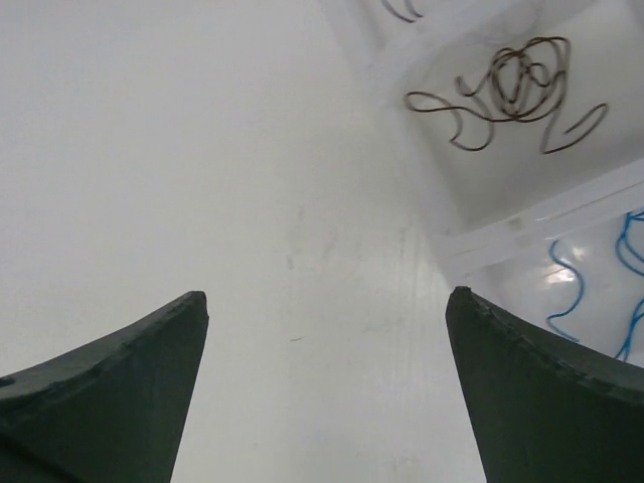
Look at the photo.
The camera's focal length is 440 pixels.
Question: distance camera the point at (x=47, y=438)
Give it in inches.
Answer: 2.6 inches

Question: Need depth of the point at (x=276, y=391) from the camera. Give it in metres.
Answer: 0.400 metres

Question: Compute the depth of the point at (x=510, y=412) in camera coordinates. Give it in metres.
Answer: 0.097 metres

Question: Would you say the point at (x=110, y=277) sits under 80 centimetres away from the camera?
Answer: yes

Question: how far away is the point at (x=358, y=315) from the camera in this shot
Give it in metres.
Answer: 0.359 metres

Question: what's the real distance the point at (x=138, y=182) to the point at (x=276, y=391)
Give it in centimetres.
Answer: 24.9 centimetres

